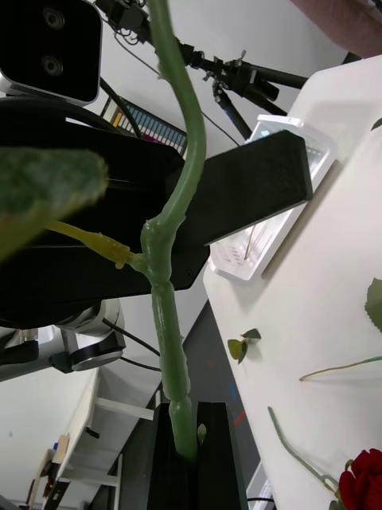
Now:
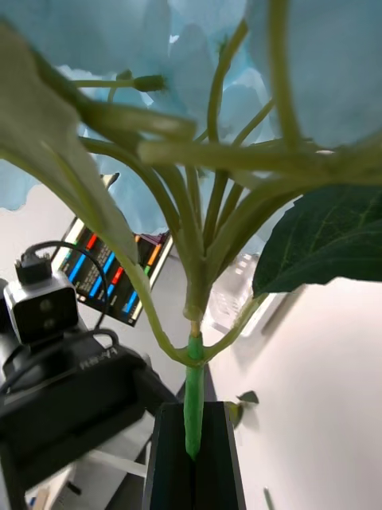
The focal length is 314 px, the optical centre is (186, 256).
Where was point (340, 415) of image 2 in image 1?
[334, 339]
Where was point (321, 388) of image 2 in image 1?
[317, 318]
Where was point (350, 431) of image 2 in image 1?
[343, 350]
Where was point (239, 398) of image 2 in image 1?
[242, 335]
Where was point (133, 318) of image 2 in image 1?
hidden
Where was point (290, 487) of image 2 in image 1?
[290, 402]
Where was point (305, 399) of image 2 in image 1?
[304, 329]
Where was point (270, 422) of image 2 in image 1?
[272, 353]
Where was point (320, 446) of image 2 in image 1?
[316, 366]
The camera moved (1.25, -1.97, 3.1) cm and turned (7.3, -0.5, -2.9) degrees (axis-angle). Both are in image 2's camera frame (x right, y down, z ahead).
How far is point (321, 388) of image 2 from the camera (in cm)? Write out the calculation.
Same point in image 1: (317, 318)
Lens distortion: small
Without the rotation = (317, 318) rotated by (-7.3, 0.5, 2.9) degrees = (321, 368)
Parallax in y = 368 - 388 = -20 px
Pixels from centre = 368 - 256 = 112 px
Depth = (focal length * move down - pixels from centre * move ahead) / parallax = (314 * (-1.97) - 112 * 3.1) / (-20) = (-618.58 - 347.2) / (-20) = -965.78 / (-20) = 48.3 cm
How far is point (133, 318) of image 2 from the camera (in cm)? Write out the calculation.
Same point in image 1: hidden, so can't triangulate
Depth: about 197.0 cm
